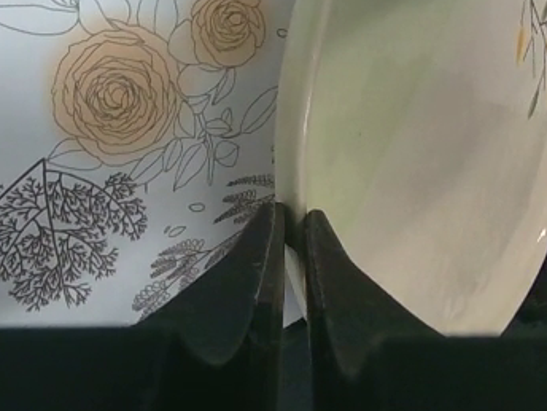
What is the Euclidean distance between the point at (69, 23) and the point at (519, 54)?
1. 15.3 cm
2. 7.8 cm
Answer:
1
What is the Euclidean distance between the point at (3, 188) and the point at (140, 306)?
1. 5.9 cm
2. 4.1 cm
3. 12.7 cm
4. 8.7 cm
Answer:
1
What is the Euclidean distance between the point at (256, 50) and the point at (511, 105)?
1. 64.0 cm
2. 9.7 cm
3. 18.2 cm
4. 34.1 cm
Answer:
2
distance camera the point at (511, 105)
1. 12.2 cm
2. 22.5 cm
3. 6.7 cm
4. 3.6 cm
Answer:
2
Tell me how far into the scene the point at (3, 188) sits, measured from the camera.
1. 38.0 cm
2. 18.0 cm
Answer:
2
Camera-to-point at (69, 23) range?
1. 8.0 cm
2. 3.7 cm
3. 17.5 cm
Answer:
3
